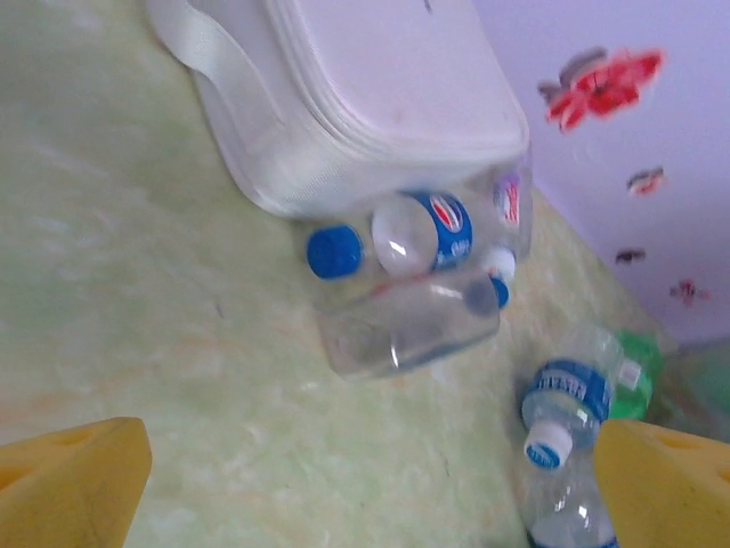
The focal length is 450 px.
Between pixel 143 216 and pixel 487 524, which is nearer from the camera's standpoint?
pixel 143 216

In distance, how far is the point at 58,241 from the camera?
0.19 meters

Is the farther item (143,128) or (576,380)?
(576,380)

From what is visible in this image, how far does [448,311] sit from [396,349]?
0.05m

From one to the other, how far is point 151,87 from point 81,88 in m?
0.04

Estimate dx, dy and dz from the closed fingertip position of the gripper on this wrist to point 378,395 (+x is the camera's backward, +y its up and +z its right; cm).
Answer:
(-18.8, -4.7, 0.7)

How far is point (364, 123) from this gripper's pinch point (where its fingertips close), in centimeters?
14.7

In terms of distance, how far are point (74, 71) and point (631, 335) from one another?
1.777 feet

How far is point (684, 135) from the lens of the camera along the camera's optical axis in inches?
19.77

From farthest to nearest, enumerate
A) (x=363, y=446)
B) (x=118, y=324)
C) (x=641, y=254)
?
(x=641, y=254), (x=363, y=446), (x=118, y=324)

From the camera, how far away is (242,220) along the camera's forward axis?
25.6 centimetres

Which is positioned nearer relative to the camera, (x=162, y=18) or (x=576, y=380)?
(x=162, y=18)

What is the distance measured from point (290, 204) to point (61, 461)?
20.6 centimetres

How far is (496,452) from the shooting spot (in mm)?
346

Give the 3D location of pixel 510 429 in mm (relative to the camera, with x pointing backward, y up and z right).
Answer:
(-368, -129, 120)

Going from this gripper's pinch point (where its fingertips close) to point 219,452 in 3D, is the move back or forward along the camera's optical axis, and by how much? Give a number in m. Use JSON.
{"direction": "forward", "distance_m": 0.113}

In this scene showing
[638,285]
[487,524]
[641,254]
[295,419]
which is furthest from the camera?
[638,285]

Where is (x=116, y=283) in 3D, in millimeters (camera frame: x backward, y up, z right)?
(-201, -5, -112)

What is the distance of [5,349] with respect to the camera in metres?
0.17

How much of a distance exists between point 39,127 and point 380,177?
163mm

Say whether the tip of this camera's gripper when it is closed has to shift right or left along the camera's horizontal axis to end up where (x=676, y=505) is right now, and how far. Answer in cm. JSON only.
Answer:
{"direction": "right", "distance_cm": 4.9}

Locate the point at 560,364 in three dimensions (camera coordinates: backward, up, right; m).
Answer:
(-0.376, -0.077, 0.165)

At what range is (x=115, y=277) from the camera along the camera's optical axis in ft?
0.66

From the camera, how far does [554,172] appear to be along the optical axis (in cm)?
57.8

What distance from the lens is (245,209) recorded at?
0.853 ft

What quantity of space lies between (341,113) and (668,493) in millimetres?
177

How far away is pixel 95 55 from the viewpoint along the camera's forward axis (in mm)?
226
